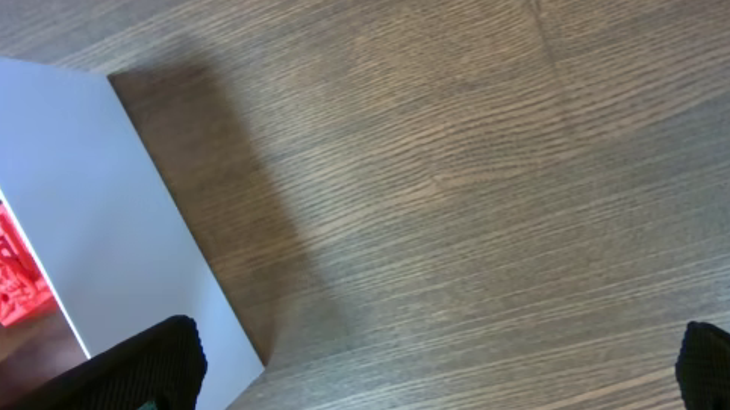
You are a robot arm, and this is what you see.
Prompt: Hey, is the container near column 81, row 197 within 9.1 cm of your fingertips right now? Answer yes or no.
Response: no

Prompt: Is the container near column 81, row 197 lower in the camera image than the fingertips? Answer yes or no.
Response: no

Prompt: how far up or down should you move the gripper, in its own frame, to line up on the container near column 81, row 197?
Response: down 3.5 cm

